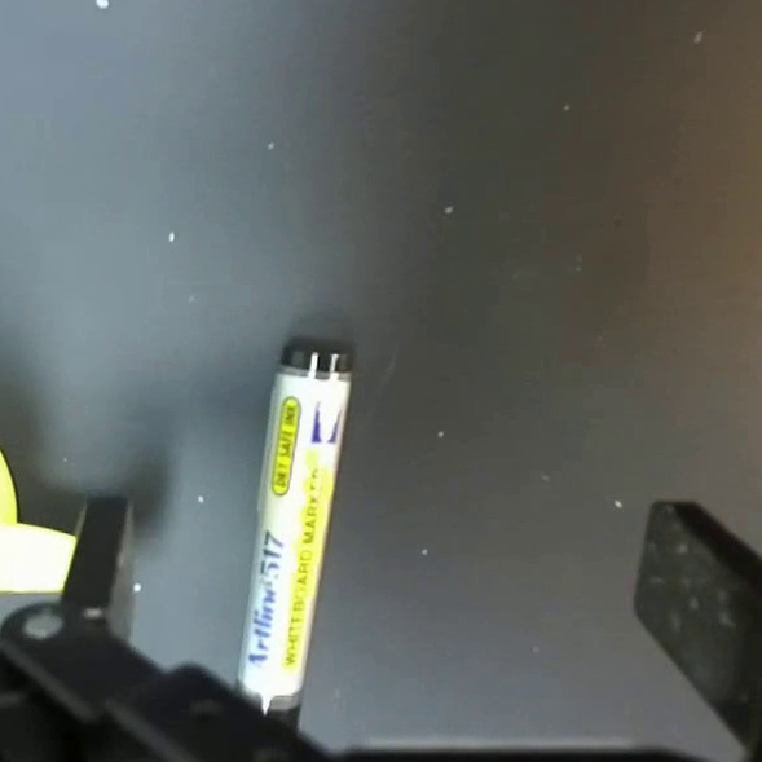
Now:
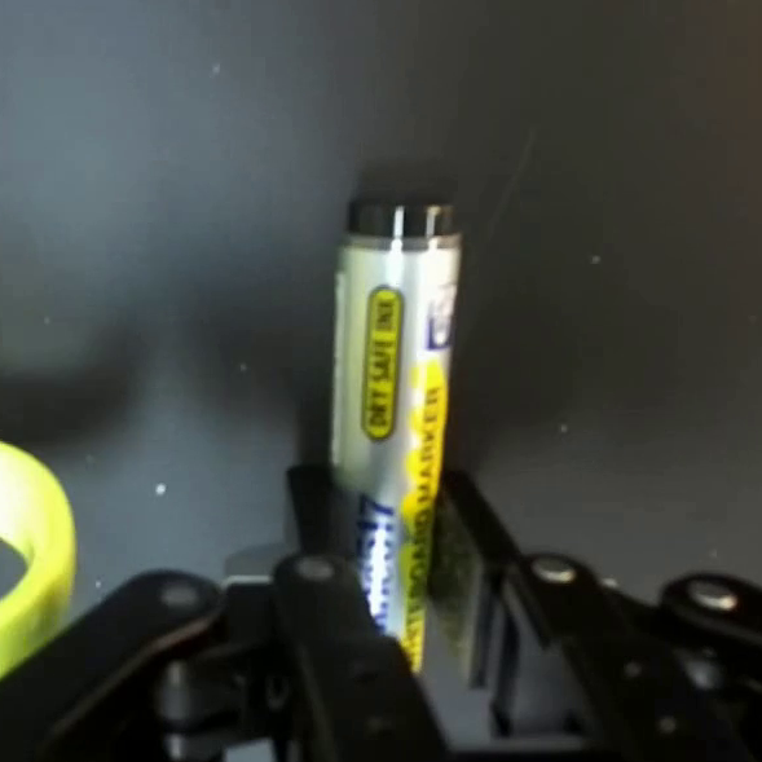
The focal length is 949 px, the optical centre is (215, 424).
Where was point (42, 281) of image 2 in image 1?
[88, 426]
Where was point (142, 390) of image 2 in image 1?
[154, 504]
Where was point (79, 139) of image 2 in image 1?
[120, 333]
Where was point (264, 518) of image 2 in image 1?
[238, 601]
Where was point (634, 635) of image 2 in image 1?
on the gripper
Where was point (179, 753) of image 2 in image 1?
on the gripper
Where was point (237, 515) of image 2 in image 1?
[218, 598]
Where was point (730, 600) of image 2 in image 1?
on the gripper
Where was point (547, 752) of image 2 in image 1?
on the gripper
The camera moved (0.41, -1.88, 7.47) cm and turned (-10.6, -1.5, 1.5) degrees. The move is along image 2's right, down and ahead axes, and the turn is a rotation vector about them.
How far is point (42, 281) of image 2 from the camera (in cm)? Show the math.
Match in image 1: (88, 426)
Lens distortion: small
Corrected for the turn = (88, 426) rotated by (10.6, 1.5, -1.5) degrees = (109, 252)
Shift in x = 109 − 42 = 67 px
Pixels from centre = 109 − 215 = -106 px
Depth = (focal length × move right − pixels from centre × move ahead) / shift = (949 × 0.41 − (-106) × 7.47) / 67 = (389.09 − (-791.82)) / 67 = 1180.91 / 67 = 17.6 cm
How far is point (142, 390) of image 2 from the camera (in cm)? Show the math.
Match in image 1: (154, 504)
Lens distortion: small
Corrected for the turn = (154, 504) rotated by (10.6, 1.5, -1.5) degrees = (179, 329)
Shift in y = 329 − 390 = -61 px
Pixels from centre = 329 − 424 = -95 px
Depth = (focal length × move down − pixels from centre × move ahead) / shift = (949 × (-1.88) − (-95) × 7.47) / (-61) = (-1784.12 − (-709.65)) / (-61) = -1074.47 / (-61) = 17.6 cm
